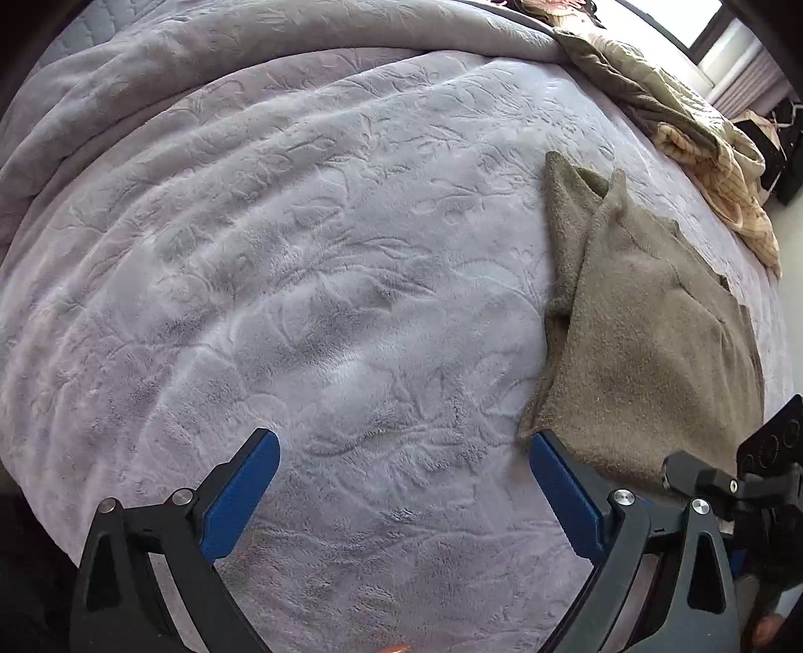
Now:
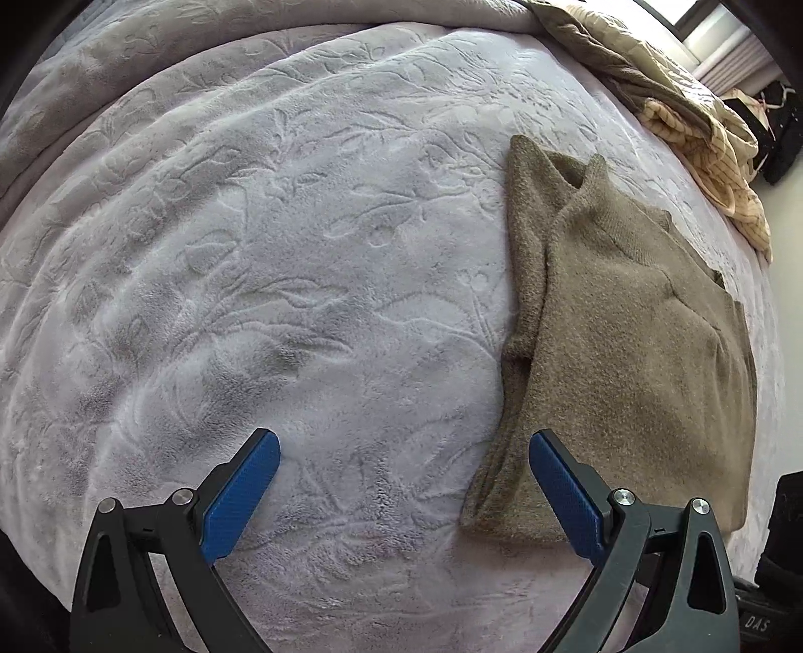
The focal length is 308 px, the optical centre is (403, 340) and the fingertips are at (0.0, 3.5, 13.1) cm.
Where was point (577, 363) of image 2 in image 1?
[604, 319]
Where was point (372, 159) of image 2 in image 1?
[442, 161]
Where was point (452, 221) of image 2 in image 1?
[504, 212]
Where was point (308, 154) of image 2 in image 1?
[392, 152]
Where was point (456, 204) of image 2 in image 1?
[506, 201]
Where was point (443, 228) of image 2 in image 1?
[498, 216]
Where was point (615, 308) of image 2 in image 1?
[632, 285]
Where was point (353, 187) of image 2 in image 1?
[431, 180]
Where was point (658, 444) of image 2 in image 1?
[674, 402]
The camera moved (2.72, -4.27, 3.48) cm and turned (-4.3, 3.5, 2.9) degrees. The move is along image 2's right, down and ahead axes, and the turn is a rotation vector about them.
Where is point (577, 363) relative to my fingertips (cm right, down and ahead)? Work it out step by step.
Same point in image 1: (604, 319)
Lens distortion: too large to triangulate
Depth: about 14.4 cm
Right of the camera: about 9.2 cm
Down from the camera: about 1.2 cm
Offset = (right, down, depth) - fingertips = (9.2, 1.2, 14.4) - (0.0, 3.5, 13.1) = (9.2, -2.3, 1.3) cm
Between the fingers? no
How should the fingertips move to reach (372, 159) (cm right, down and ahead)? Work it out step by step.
Same point in image 1: (442, 161)
Lens distortion: too large to triangulate
Depth: about 15.1 cm
Right of the camera: about -1.7 cm
Down from the camera: about -10.1 cm
Offset = (right, down, depth) - fingertips = (-1.7, -10.1, 15.1) - (0.0, 3.5, 13.1) = (-1.7, -13.6, 2.0) cm
Between the fingers? no
